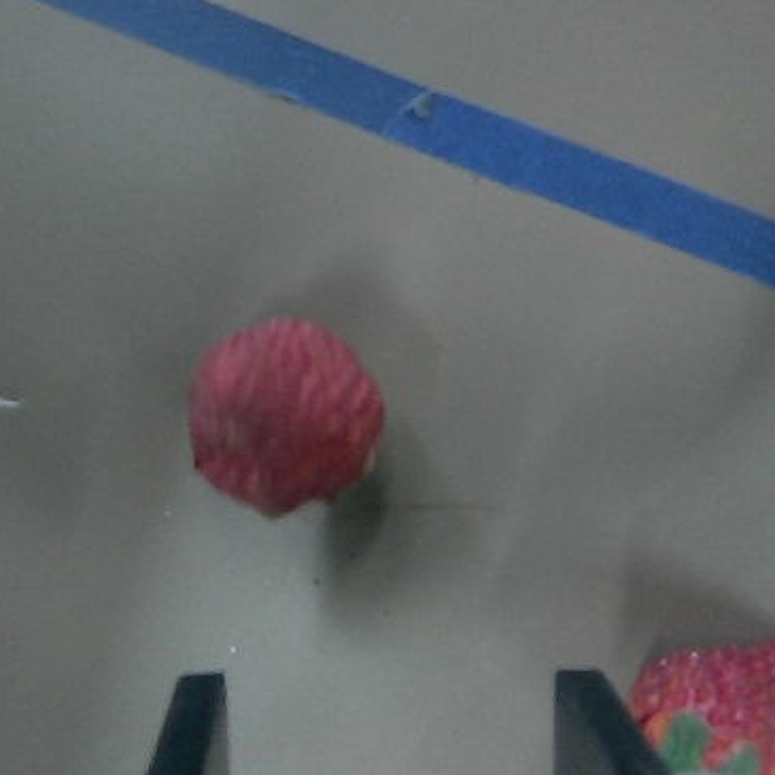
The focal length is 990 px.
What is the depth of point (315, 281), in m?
0.17
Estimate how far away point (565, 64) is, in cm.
15.5
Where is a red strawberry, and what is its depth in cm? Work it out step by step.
Location: (285, 406)
Edge pixels: (193, 442), (377, 386)
Span in pixels = √((377 - 193)² + (442 - 386)²) = 192 px
Real span ≈ 3.2 cm
Depth = focal length × real span / span in pixels = 990 × 3.2 / 192 = 16.5 cm
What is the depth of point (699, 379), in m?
0.16
